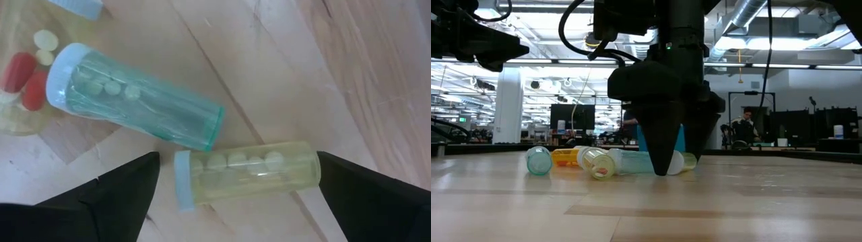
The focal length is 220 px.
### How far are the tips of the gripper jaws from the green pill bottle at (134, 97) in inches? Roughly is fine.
Approximately 2 inches

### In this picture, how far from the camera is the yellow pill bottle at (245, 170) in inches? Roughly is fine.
Approximately 4 inches

